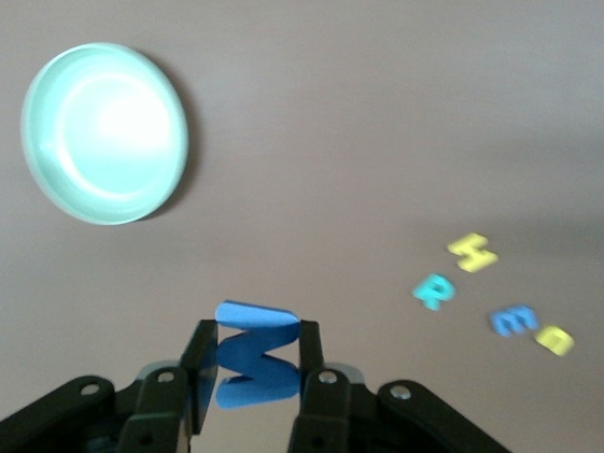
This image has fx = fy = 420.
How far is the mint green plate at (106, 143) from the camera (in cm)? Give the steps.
True size ≈ 19.9 cm
Edge pixels: (75, 47), (133, 220)
Apparent size = √((133 - 75)² + (220 - 47)²) = 182 px
Depth = focal length × true size / apparent size = 420 × 19.9 / 182 = 45.9 cm
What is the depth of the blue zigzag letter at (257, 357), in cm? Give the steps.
True size ≈ 3.7 cm
Edge pixels: (257, 306), (257, 404)
Apparent size = 404 - 306 = 98 px
Depth = focal length × true size / apparent size = 420 × 3.7 / 98 = 15.9 cm
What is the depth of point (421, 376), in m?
0.463
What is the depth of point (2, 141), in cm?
51.9
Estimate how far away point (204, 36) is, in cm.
44.1
